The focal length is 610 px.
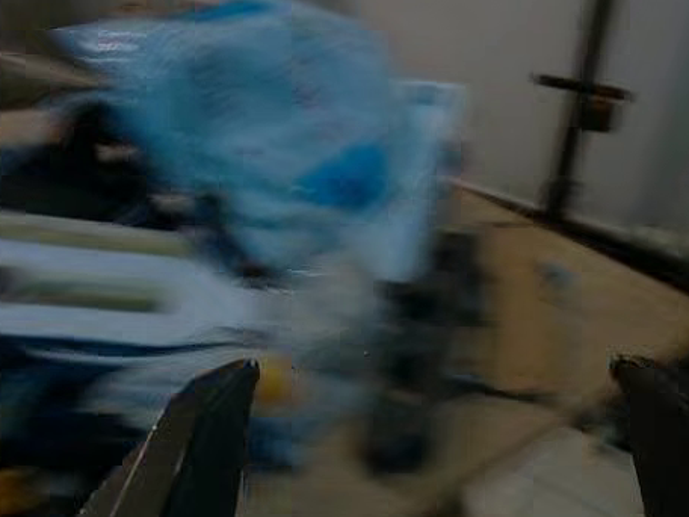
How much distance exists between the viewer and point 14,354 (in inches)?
11.66

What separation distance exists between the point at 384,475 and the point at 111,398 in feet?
0.412

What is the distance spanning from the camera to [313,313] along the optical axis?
0.329m

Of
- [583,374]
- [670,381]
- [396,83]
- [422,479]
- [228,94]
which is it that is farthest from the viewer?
[396,83]

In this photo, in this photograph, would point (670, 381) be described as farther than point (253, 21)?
No

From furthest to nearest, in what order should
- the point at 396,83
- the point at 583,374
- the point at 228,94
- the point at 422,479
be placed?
the point at 396,83, the point at 228,94, the point at 583,374, the point at 422,479

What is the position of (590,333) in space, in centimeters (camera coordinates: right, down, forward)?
(15.1, 4.6, 37.4)

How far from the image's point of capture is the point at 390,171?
1.497 feet

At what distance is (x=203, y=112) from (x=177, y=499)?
0.348 meters

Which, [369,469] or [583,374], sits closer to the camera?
[369,469]

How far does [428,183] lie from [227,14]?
17.6 cm

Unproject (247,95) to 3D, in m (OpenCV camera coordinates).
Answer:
(-0.062, -0.103, 0.412)

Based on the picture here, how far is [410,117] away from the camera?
1.606 ft

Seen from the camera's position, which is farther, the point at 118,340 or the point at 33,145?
the point at 33,145

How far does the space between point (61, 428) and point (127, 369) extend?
36mm

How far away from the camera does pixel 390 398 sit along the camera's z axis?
0.312 metres

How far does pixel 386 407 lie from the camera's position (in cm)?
30.7

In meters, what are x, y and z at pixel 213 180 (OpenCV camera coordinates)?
(-0.078, -0.046, 0.383)

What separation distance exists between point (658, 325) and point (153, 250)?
312mm

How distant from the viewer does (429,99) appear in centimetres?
51.4

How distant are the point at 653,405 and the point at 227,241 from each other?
301 millimetres

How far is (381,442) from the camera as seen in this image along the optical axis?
0.956 ft

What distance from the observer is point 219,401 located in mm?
90
